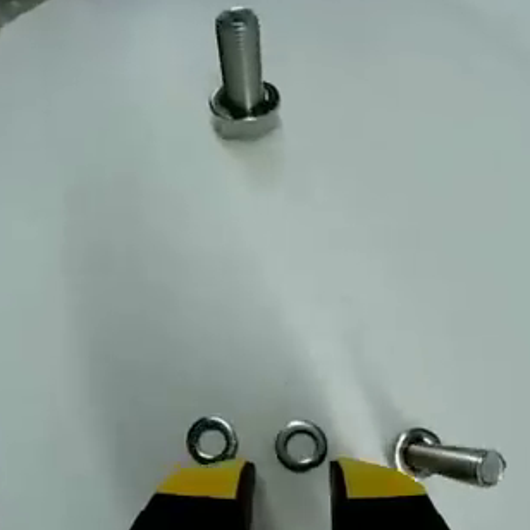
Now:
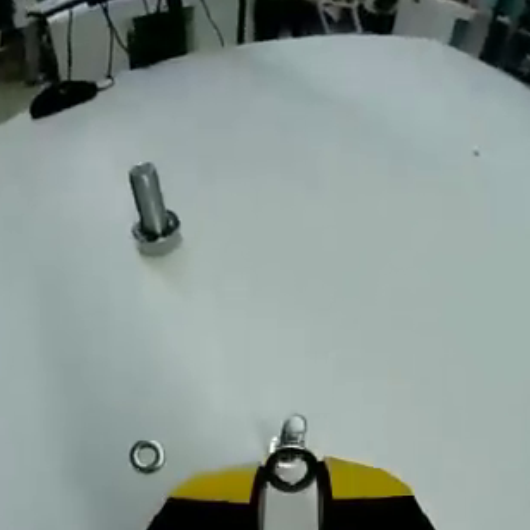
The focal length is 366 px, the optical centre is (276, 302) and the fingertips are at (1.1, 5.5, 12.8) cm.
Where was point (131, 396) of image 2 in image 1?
[196, 343]
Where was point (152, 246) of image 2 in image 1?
[237, 126]
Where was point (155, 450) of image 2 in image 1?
[223, 433]
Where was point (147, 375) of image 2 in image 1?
[219, 316]
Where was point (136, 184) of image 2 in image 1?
[224, 35]
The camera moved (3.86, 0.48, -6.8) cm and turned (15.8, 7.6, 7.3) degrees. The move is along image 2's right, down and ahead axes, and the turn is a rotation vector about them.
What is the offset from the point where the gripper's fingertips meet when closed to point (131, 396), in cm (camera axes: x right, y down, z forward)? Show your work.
Same point in image 1: (196, 343)
Lens distortion: too large to triangulate
Depth ≈ 19.7 cm
Right of the camera ≈ -8.5 cm
Down from the camera ≈ 5.5 cm
Offset = (right, down, depth) - fingertips = (-8.5, 5.5, 19.7) - (1.1, 5.5, 12.8) = (-9.6, 0.0, 6.9) cm
Between the fingers? no
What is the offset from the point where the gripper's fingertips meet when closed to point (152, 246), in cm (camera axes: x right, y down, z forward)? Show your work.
Same point in image 1: (237, 126)
Lens distortion: too large to triangulate
Depth ≈ 24.9 cm
Right of the camera ≈ -8.9 cm
Down from the camera ≈ -4.0 cm
Offset = (right, down, depth) - fingertips = (-8.9, -4.0, 24.9) - (1.1, 5.5, 12.8) = (-10.0, -9.5, 12.1) cm
Between the fingers? no
